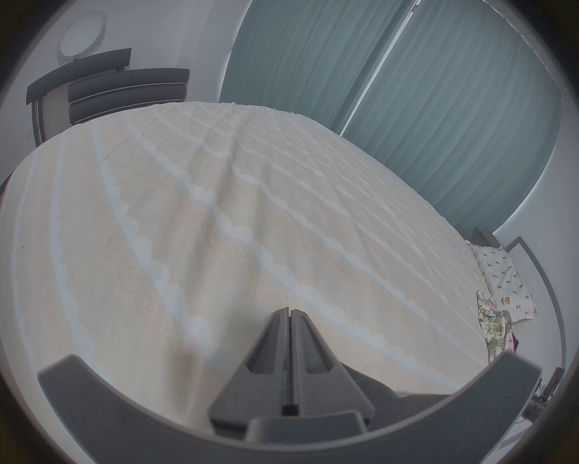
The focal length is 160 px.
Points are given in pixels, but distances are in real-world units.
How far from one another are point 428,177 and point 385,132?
520 mm

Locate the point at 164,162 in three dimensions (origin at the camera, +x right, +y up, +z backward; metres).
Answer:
(-0.165, 0.092, -0.165)

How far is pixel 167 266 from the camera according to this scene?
3.80 inches

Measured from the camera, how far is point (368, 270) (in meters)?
0.178

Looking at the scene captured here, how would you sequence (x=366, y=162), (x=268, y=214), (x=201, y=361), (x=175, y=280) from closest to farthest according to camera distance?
1. (x=201, y=361)
2. (x=175, y=280)
3. (x=268, y=214)
4. (x=366, y=162)

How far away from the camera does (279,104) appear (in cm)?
127.1

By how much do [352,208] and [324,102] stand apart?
1378 mm

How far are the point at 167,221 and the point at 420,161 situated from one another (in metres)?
1.582

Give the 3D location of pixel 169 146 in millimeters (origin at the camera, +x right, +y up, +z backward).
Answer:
(-188, 134, -191)

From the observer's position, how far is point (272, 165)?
25.4 cm

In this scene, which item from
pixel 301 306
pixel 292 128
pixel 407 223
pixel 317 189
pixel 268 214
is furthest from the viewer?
pixel 292 128

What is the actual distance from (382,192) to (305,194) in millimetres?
321

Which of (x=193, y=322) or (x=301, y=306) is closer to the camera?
(x=193, y=322)

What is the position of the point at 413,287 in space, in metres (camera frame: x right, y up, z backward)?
(0.190, -0.084, -0.192)

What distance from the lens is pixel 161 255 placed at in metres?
0.099

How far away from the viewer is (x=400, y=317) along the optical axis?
0.482ft

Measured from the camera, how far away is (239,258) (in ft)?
0.410

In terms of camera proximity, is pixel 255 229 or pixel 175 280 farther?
pixel 255 229

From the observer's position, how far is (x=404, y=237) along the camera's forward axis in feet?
0.933

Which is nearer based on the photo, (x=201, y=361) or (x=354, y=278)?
(x=201, y=361)

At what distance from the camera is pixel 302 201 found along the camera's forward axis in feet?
0.703

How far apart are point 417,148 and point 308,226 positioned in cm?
143.6

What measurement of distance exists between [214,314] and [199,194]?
121 mm
